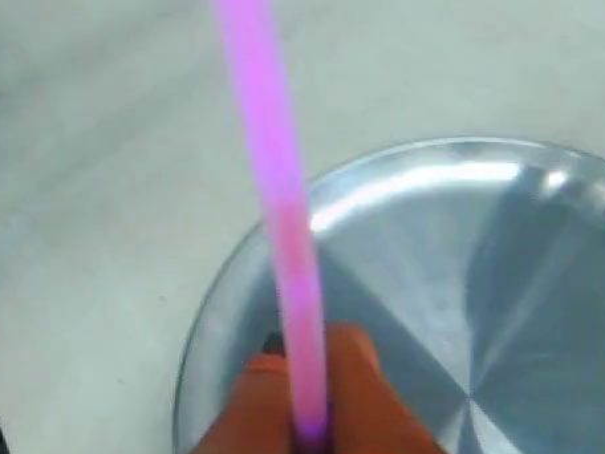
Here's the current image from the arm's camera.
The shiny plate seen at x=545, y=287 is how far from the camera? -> ~30.6 centimeters.
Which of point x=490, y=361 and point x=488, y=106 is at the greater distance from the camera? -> Point x=488, y=106.
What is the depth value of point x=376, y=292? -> ~31.2 centimeters.
